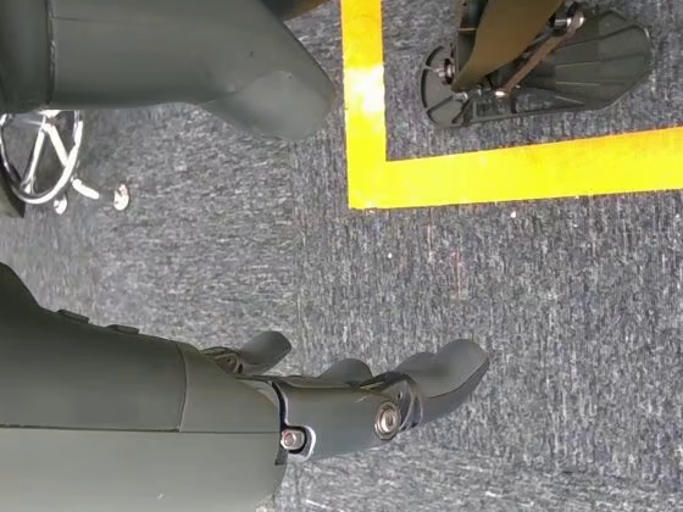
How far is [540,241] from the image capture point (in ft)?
1.933

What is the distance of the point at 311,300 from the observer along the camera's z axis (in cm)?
75.0

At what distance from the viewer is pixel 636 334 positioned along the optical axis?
545 millimetres

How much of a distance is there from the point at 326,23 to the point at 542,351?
49.4cm

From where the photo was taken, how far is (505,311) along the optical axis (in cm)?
61.3

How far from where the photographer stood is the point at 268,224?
0.781m

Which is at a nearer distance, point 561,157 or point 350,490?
point 561,157

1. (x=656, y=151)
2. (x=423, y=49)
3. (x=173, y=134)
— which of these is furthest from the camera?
(x=173, y=134)

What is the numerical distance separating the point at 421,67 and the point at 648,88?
0.247 m

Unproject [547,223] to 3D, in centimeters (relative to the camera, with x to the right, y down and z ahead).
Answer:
(22.0, -3.5, 58.5)

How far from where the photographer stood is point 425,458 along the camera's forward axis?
26.66 inches

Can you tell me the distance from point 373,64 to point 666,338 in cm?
45.4

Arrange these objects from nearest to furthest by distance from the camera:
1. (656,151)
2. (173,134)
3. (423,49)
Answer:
(656,151) < (423,49) < (173,134)

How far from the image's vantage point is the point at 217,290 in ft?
2.756

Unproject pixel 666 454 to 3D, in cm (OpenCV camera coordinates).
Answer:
(32.3, 19.7, 53.5)

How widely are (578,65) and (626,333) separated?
27.6 cm

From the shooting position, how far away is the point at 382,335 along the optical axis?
698 millimetres

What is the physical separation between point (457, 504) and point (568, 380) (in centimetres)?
21.1

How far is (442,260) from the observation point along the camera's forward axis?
2.134 feet

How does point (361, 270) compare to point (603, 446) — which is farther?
point (361, 270)

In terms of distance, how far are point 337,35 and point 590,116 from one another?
338 millimetres

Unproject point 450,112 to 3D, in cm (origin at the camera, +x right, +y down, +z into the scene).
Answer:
(12.6, -16.5, 63.2)

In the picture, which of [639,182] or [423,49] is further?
[423,49]
